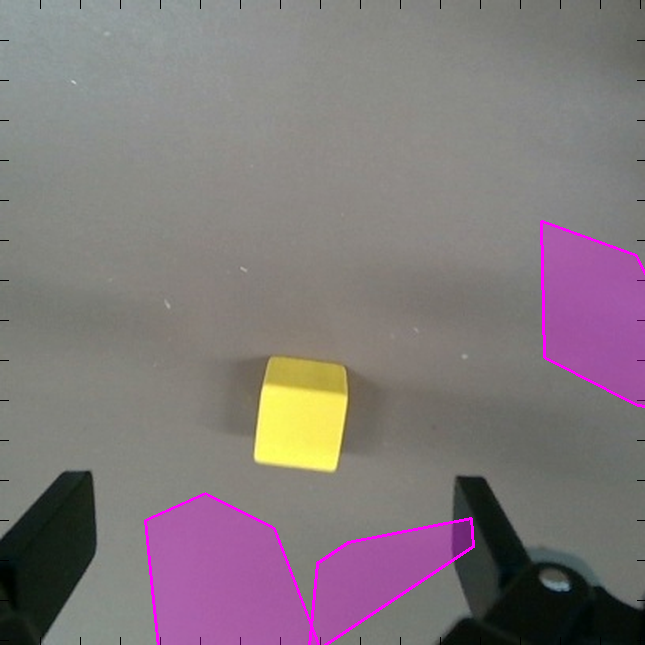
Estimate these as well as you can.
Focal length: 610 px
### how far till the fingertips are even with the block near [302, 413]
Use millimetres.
About 185 millimetres, forward only.

